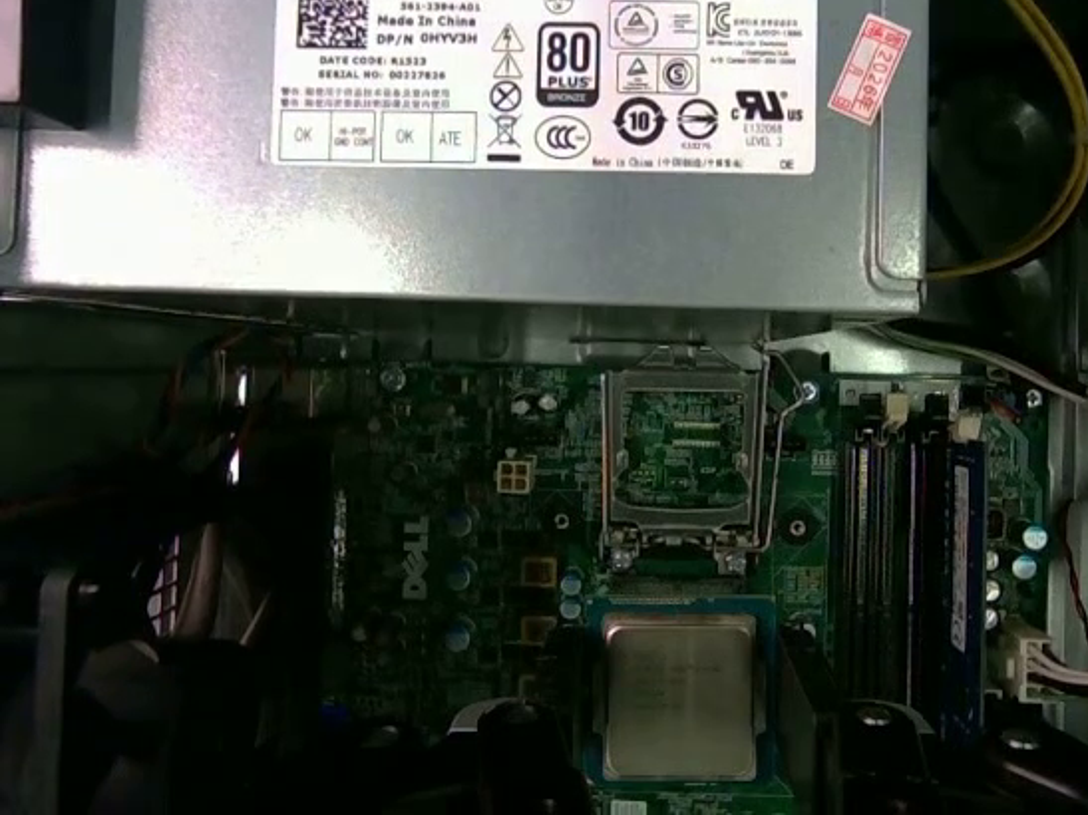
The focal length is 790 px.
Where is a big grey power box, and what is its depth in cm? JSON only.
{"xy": [478, 82], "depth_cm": 11.2}
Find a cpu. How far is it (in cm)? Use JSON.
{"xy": [681, 694], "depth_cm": 15.0}
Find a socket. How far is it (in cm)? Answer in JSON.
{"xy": [689, 468], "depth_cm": 25.2}
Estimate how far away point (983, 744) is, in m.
0.10
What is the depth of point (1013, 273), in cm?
26.4
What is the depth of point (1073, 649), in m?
0.26
